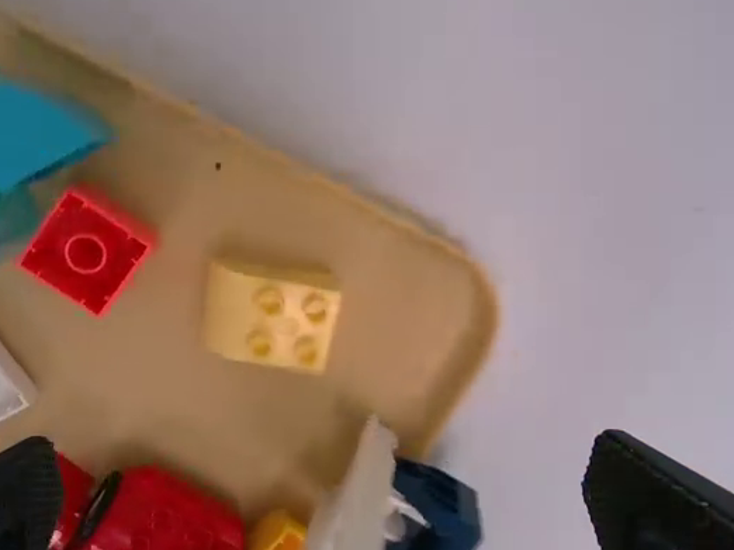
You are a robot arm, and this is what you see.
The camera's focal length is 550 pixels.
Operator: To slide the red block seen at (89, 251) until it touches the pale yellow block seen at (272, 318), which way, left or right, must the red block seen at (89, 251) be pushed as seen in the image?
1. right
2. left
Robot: 1.
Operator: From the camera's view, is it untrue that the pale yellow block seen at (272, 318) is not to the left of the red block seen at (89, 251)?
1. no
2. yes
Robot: 1.
